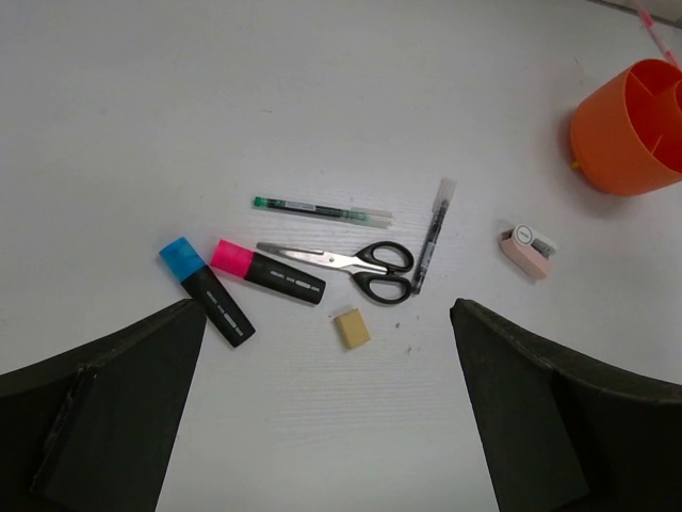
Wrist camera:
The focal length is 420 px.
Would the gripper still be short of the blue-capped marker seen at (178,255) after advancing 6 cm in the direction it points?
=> Yes.
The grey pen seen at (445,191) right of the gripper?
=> Yes.
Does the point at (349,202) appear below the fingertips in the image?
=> No.
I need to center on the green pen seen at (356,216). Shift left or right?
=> right
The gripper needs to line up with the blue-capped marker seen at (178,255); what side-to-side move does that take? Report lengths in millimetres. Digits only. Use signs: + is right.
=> -133
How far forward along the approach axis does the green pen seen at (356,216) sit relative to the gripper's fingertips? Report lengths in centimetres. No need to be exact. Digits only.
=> 22
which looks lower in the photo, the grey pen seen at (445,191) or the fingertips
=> The fingertips.
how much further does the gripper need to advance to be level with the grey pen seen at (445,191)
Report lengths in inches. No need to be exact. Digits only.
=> 11
